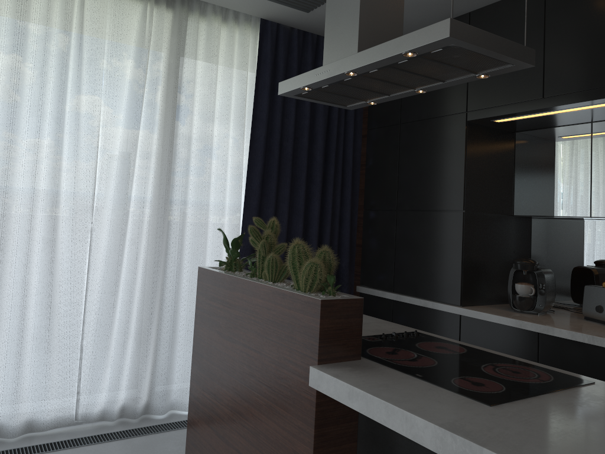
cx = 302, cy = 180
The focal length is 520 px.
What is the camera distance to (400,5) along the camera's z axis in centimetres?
230

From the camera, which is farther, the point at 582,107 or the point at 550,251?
the point at 550,251

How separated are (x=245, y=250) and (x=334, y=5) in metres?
1.72

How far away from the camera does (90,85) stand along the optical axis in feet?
9.77

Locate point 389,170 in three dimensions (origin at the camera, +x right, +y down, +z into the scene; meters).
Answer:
(0.61, -0.07, 3.69)

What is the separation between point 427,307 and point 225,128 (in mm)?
1712

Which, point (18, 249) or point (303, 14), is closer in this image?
point (18, 249)

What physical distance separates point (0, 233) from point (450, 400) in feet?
7.72

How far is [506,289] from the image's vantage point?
10.8 ft

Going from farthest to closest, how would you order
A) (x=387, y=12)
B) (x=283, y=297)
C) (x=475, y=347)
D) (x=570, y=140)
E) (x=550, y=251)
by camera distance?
(x=550, y=251) → (x=570, y=140) → (x=387, y=12) → (x=475, y=347) → (x=283, y=297)

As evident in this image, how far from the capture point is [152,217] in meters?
3.17

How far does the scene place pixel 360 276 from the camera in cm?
387

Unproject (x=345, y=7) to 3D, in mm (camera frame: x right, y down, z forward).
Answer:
(185, -744, 2252)

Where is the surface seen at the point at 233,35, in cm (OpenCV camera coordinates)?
(-46, -96, 346)

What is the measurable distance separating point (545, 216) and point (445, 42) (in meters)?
1.95

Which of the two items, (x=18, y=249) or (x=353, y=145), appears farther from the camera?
(x=353, y=145)

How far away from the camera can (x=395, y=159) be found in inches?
143

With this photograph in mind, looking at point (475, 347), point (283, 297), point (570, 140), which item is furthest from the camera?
point (570, 140)

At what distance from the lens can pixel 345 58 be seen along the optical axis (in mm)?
2053

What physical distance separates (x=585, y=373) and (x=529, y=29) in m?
1.78

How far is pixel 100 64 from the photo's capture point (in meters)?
3.00

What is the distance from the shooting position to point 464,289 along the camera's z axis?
3.09 meters

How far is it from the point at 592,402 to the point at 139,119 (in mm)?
2583
